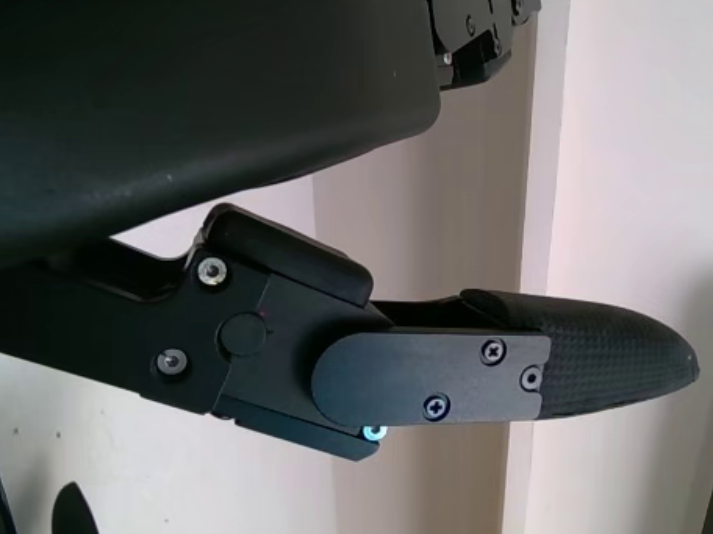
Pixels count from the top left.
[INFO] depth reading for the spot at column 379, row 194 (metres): 0.71
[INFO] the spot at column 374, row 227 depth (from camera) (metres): 0.72
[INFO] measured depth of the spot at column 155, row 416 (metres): 0.42
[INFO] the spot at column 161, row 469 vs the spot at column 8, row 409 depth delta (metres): 0.14
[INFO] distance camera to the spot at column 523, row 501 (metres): 0.93
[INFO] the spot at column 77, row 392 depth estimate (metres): 0.33
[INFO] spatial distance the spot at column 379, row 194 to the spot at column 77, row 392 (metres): 0.44
